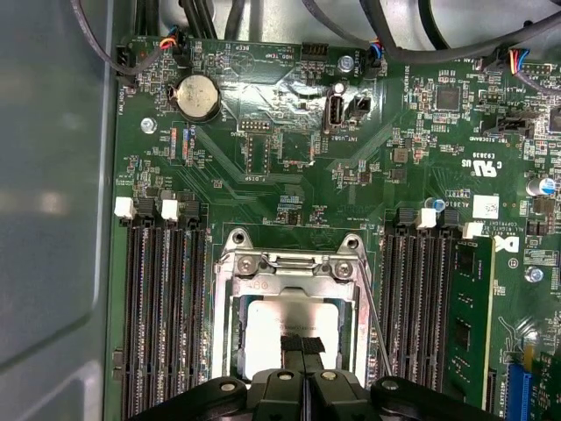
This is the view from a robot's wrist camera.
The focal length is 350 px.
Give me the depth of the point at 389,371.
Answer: That's 170 mm.
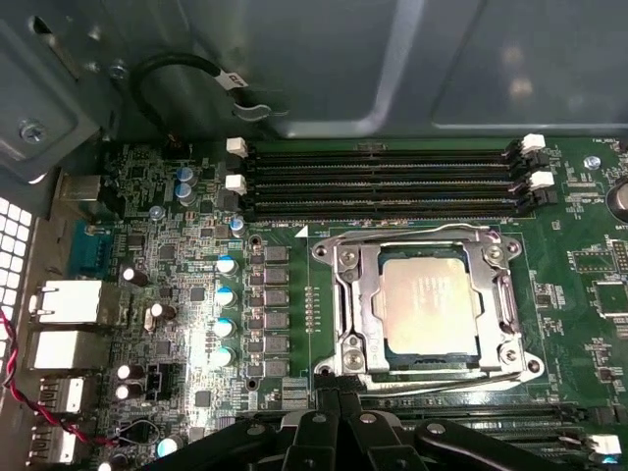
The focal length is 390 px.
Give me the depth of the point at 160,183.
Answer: That's 200 mm.
